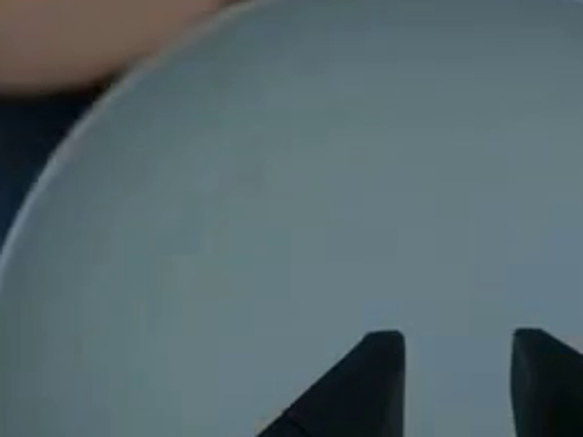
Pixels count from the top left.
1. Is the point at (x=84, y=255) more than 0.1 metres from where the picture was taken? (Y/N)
Y
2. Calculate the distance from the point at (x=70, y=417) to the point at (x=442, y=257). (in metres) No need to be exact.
0.10 metres
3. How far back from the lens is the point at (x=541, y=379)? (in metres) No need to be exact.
0.09 metres
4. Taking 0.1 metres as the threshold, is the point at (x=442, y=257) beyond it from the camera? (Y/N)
Y
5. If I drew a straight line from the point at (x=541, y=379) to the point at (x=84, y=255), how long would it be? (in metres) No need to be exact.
0.15 metres
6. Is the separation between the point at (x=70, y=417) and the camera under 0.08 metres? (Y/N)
N
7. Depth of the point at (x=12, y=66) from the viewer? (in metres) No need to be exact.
0.20 metres
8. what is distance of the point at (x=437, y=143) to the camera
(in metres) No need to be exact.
0.20 metres
